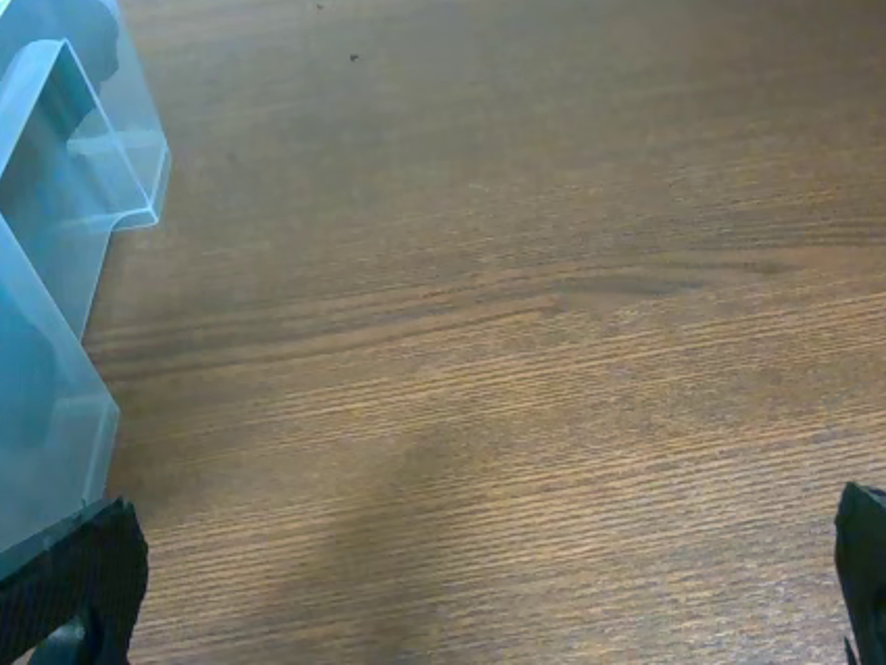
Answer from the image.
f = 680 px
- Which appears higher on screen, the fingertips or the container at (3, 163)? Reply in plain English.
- The container at (3, 163) is higher in the camera image.
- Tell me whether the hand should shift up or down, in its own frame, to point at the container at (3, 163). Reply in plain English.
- Move up.
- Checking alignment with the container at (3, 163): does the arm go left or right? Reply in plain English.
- Going by the photo, left.
